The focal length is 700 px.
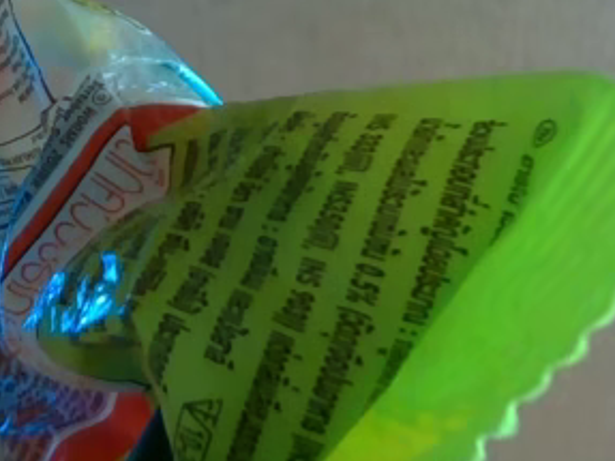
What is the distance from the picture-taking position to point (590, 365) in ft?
0.988

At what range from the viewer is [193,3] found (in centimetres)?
23.5

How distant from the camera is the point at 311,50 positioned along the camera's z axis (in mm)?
241

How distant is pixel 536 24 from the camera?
0.232 m

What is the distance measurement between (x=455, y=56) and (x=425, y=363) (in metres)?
0.193

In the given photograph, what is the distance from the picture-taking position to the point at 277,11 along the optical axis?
23.5cm

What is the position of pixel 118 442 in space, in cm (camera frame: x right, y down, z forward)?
(-2.8, 3.1, 10.2)

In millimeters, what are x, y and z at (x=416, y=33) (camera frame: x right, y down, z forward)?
(36, -67, 236)

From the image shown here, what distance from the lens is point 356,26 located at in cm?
23.6

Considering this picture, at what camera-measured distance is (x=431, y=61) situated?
0.789 feet

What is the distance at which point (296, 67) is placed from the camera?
0.244 meters

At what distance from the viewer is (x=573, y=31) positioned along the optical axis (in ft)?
0.763

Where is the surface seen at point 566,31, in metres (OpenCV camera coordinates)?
(0.083, -0.065, 0.233)
